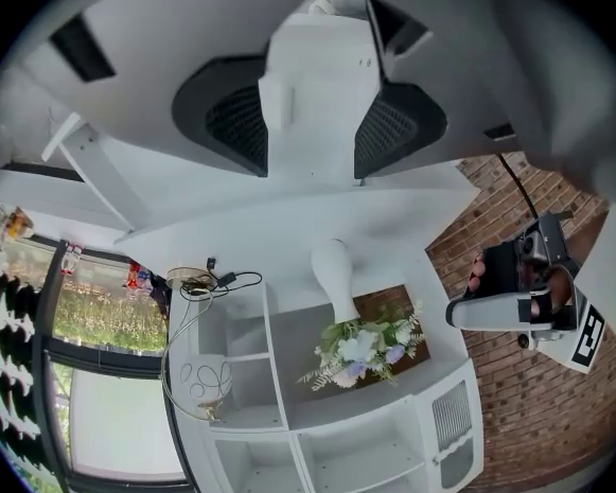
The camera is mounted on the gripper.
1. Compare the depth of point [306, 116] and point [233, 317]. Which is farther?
Point [233, 317].
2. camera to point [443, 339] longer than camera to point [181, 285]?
Yes.
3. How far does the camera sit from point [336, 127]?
11.4 inches.
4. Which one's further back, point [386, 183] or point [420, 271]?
Point [420, 271].
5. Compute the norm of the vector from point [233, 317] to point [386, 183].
33.3 inches.
